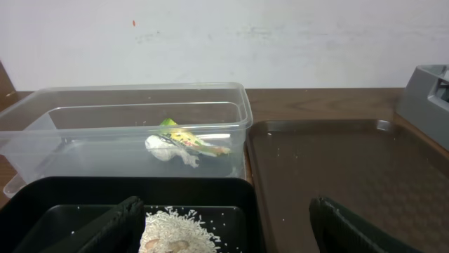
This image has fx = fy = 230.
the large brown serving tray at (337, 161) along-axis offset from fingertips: 22.7 cm.
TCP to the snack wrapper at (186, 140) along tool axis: 17.1 cm.
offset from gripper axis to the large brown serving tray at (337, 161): Right 17.5 cm, down 13.5 cm.
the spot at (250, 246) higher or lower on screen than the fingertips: Lower.
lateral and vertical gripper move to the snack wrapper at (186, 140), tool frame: Left 4.7 cm, down 6.5 cm.
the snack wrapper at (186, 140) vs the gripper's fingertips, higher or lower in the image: Higher.
